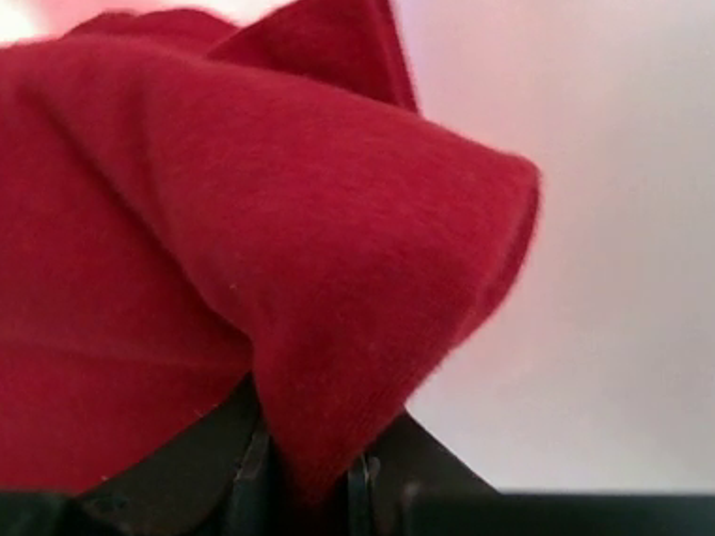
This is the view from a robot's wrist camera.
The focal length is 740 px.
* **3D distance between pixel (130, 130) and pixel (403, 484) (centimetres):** 9.0
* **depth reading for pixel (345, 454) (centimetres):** 9.4
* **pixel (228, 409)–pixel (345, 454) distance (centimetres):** 2.3
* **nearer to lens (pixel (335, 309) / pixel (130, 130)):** pixel (335, 309)
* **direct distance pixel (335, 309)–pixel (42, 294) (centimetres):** 8.2
